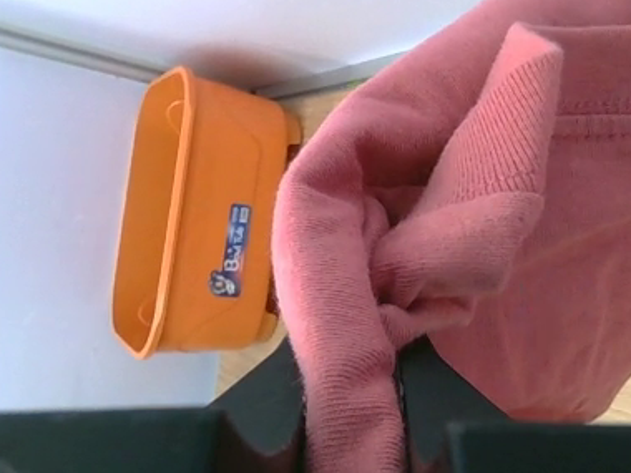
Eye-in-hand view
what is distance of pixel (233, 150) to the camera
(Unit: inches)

Approx. 32.8 inches

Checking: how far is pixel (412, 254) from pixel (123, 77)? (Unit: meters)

Approx. 0.990 meters

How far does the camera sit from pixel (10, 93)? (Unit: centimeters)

Approx. 94.1 centimeters

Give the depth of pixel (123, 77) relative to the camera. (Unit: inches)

Approx. 40.0 inches

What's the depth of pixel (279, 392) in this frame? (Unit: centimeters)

Approx. 8.7 centimeters

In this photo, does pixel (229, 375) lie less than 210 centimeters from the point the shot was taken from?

Yes

